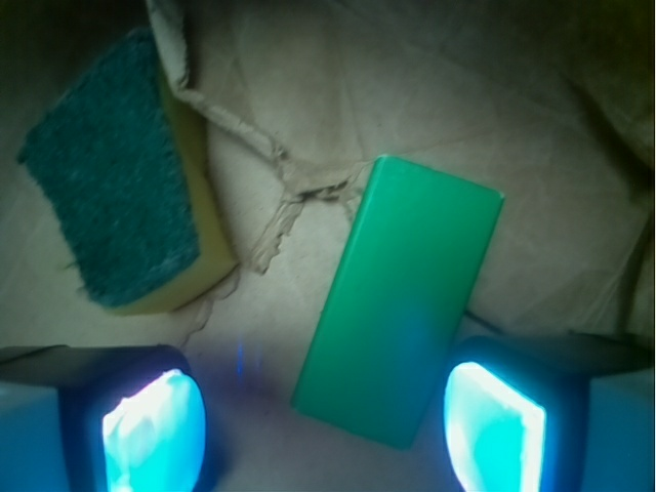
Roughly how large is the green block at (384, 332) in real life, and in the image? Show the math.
Physical size ≈ 5.8 cm
Endpoints: (350, 430), (442, 174)
Size in the image = sqrt((442 - 350)^2 + (430 - 174)^2) = 272 px
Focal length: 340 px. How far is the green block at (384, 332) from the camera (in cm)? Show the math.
Depth = focal length * physical size / size in the image = 340 * 5.8 / 272 = 7.2 cm
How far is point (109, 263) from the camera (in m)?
0.07
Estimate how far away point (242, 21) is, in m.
0.09
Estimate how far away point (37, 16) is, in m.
0.09
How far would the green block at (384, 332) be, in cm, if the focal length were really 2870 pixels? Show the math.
Depth = focal length * physical size / size in the image = 2870 * 5.8 / 272 = 61.2 cm
